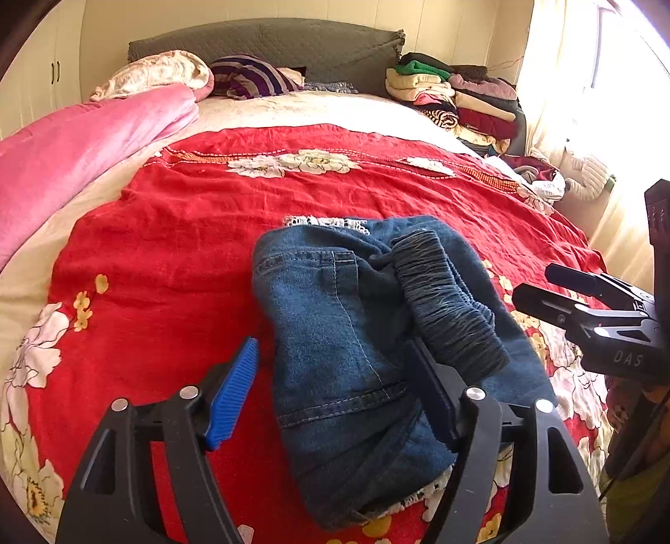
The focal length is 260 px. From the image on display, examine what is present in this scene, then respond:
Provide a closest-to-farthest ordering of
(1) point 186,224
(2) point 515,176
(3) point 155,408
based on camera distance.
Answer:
1. (3) point 155,408
2. (1) point 186,224
3. (2) point 515,176

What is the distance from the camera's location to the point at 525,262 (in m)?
0.28

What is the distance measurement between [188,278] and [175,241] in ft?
0.16

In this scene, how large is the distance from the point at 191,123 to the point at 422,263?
2.839ft

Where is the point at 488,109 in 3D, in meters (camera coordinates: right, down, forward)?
(1.023, -1.088, 1.241)

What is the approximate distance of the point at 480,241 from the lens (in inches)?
11.54

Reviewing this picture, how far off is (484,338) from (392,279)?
6.4 centimetres

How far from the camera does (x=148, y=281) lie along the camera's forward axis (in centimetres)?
17.7

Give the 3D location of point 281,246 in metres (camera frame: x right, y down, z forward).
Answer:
(-0.035, -0.017, 0.166)

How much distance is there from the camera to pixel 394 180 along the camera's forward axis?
13.87 inches

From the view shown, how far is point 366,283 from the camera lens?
0.15 meters

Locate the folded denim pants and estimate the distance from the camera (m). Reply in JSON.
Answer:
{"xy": [356, 336], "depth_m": 0.128}

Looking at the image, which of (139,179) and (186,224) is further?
(139,179)

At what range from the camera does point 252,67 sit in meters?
1.03

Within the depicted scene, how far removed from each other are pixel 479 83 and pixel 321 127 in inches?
61.41

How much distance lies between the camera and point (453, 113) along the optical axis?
128.2cm

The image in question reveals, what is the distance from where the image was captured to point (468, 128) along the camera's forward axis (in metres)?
1.33

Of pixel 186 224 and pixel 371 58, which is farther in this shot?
pixel 371 58
